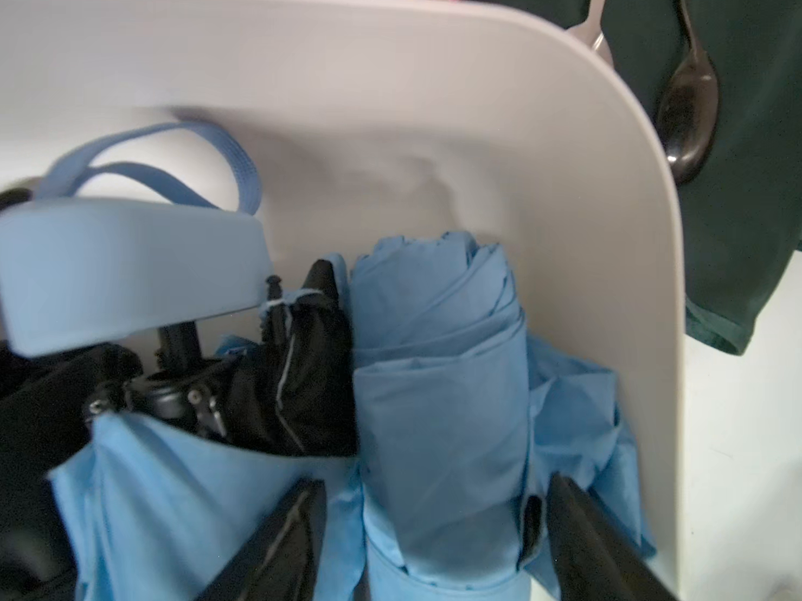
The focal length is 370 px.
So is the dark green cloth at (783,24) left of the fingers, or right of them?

right

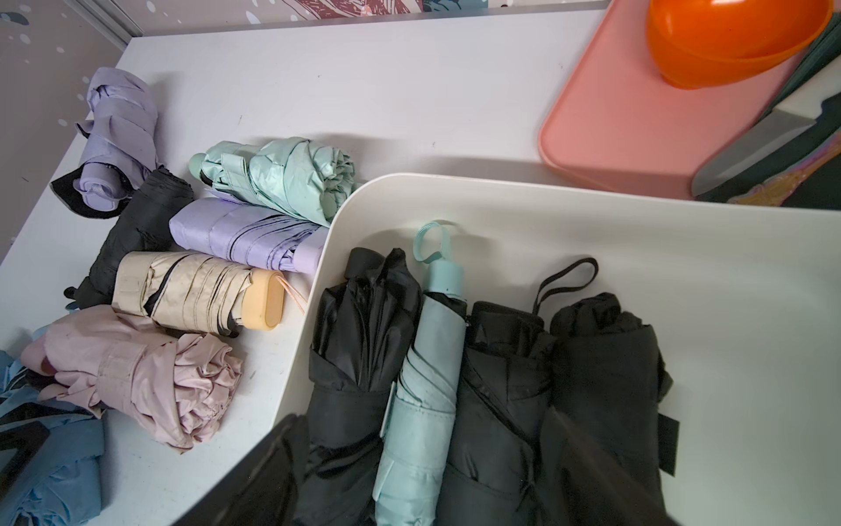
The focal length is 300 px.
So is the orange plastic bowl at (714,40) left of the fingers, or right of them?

right

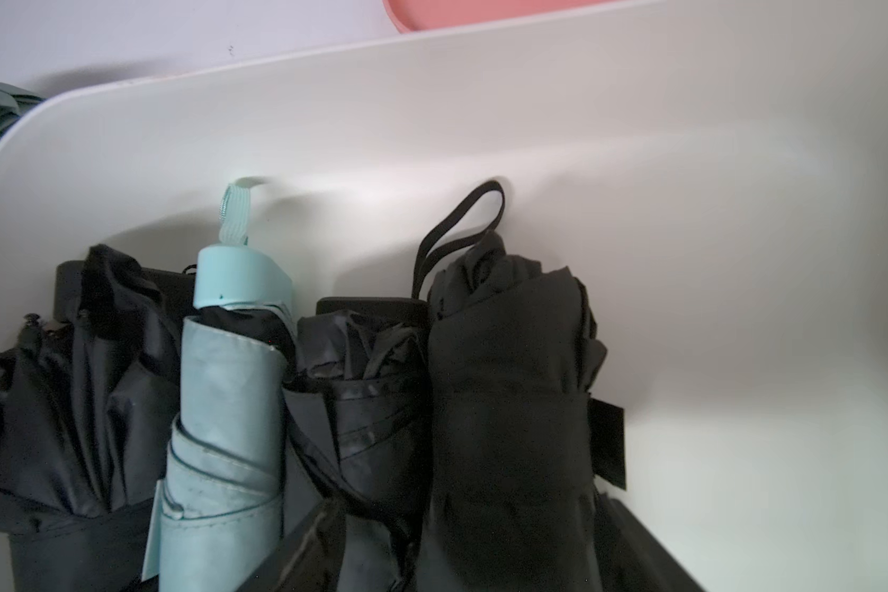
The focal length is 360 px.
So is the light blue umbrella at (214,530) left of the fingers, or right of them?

left

